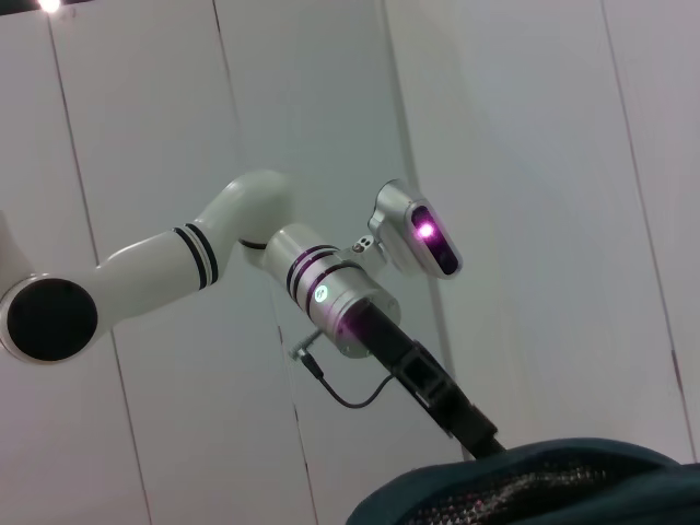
camera to the surface at (429, 374) distance pls
=> Its depth is about 66.7 cm.
Which sits further from the lens, the surface at (610, 231) or the surface at (541, 342)?
=> The surface at (541, 342) lies farther out.
Please compare the surface at (409, 282) and the surface at (585, 49) and say which is nearer to the camera.
=> I'd say the surface at (585, 49).
